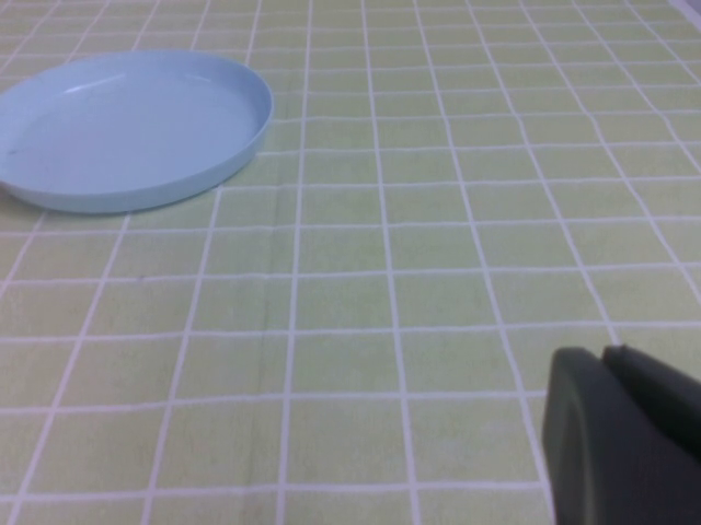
Operator: How far away does the spot at <268, 441> sit from the point where this was shot?
(A) 26.5 cm
(B) 12.6 cm
Robot: A
Operator: What's the front-to-back distance from the spot at <654, 433> to the spot at <170, 365>, relative to the camera?
(A) 10.2 cm
(B) 21.3 cm
Robot: B
Operator: Need to know if the spot at <412, 65> is further from the camera than the spot at <644, 201>.
(A) No
(B) Yes
Robot: B
Operator: What's the distance to the spot at <541, 193> from the camera position?
(A) 23.3 cm
(B) 39.0 cm
Robot: B
Operator: distance camera the spot at <305, 413>
(A) 27.4 cm
(B) 13.3 cm
(C) 6.5 cm
(D) 3.2 cm
Robot: A
